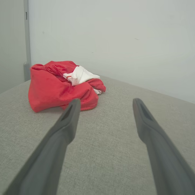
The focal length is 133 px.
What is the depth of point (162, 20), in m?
0.564
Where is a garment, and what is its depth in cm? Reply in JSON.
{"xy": [55, 89], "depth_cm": 27.1}
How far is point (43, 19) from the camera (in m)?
0.696
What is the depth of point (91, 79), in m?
0.375
